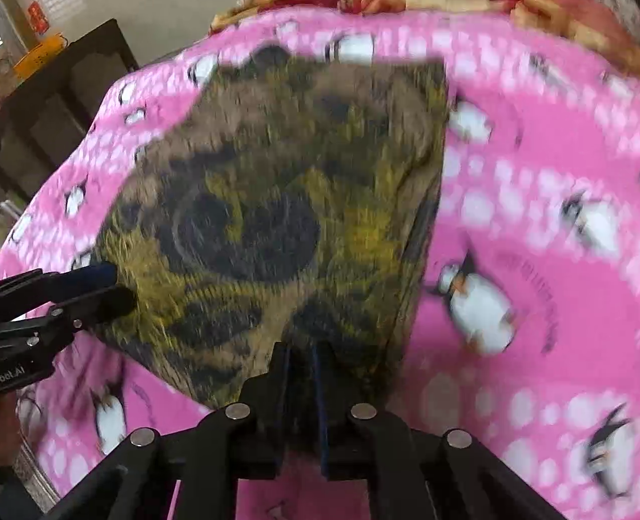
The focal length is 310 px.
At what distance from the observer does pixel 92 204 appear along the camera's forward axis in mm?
246

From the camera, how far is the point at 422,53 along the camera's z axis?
0.215 m

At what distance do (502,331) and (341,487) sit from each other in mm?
95

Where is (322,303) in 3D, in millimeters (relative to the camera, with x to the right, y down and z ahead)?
(1, 19, 132)

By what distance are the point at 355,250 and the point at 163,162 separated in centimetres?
16.2

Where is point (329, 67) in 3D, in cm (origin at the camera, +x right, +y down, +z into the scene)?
(1.0, -16.3, 22.5)

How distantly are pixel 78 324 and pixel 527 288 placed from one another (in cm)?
22.4

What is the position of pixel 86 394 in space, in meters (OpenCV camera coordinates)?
(-0.146, 0.083, 0.139)

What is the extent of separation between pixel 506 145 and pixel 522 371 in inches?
5.64

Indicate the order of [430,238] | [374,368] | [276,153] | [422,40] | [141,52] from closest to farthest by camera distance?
1. [374,368]
2. [430,238]
3. [276,153]
4. [422,40]
5. [141,52]

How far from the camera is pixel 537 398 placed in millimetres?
98

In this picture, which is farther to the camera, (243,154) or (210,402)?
(243,154)

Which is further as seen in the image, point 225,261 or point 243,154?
point 243,154

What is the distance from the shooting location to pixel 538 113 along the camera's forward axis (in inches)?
6.62

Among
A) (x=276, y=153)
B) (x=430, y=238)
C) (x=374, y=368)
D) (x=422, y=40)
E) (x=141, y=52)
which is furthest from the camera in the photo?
(x=141, y=52)

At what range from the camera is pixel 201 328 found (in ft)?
0.455

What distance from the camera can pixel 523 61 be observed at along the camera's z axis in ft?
0.576

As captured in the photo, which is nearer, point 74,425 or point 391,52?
point 74,425

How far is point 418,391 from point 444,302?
41 mm

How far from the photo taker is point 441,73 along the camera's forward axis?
0.644ft

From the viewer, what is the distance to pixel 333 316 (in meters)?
0.129

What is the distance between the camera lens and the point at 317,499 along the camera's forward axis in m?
0.096

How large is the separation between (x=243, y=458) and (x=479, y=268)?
0.420 ft
